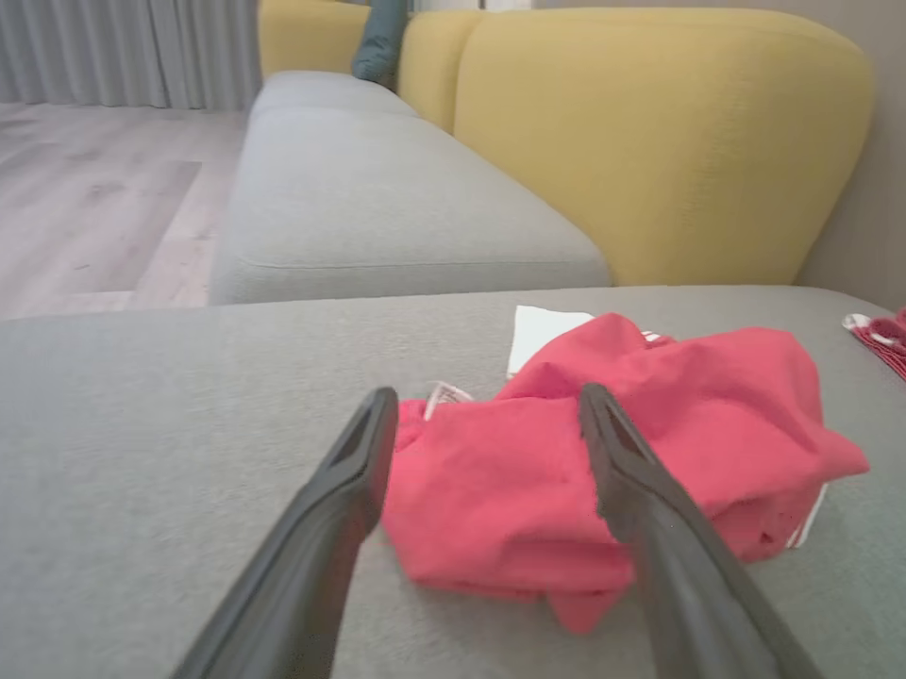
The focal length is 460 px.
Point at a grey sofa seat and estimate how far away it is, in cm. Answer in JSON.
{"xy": [375, 213], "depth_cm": 64.2}
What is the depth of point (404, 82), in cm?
202.3
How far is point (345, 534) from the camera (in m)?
0.074
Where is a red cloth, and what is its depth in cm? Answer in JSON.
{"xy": [496, 529], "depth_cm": 16.5}
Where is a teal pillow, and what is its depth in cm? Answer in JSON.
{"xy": [375, 64], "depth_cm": 205.0}
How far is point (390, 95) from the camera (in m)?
1.835
